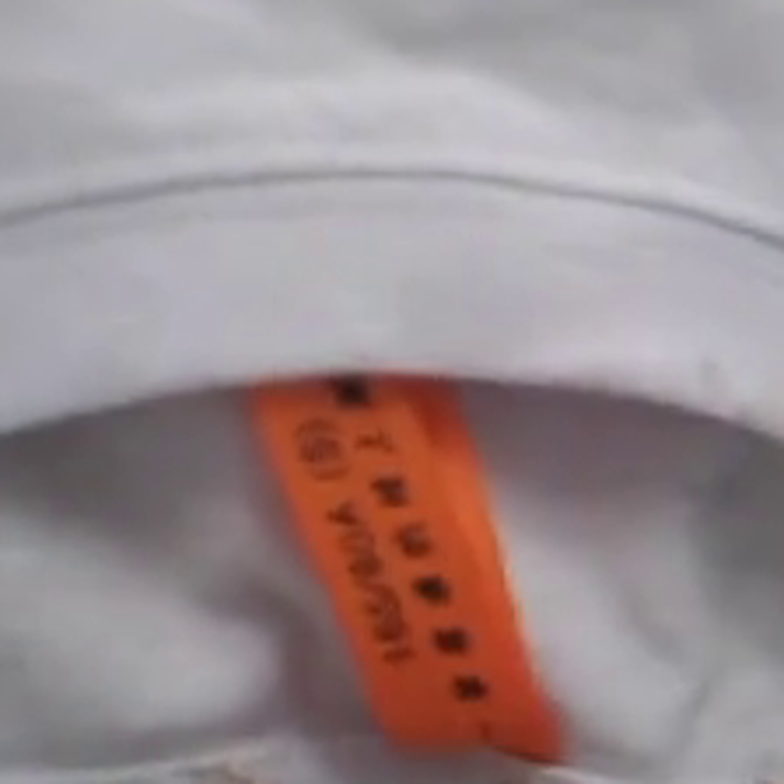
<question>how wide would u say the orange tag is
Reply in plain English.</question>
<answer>I'd put it at 0.6 in.</answer>
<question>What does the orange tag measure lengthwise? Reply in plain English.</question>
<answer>I'd say 1.4 in.</answer>
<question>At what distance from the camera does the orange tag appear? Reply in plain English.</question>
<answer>It's roughly 6.0 in from the lens.</answer>
